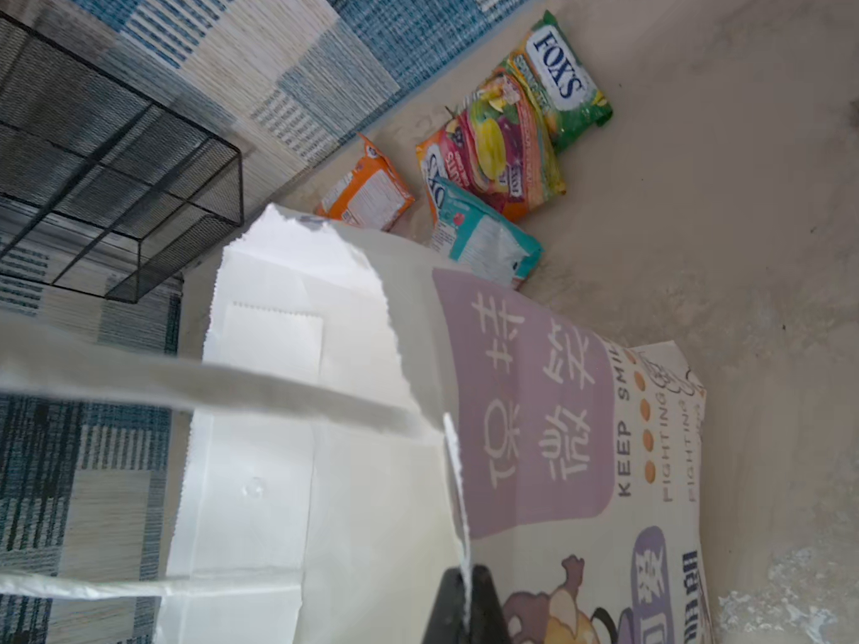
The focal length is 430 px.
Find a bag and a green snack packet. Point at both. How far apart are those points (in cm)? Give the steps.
Bag: at (477, 238), depth ~ 38.8 cm
Green snack packet: at (544, 65), depth ~ 41.0 cm
Gap in the image plane ~ 17.5 cm
Depth gap = 41.0 - 38.8 = 2.2 cm
Straight-line distance = sqrt(gap in the image plane**2 + depth gap**2) = sqrt(17.5**2 + 2.2**2) = 17.6 cm
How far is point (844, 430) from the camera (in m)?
0.266
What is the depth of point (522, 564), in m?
0.101
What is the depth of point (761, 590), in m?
0.273
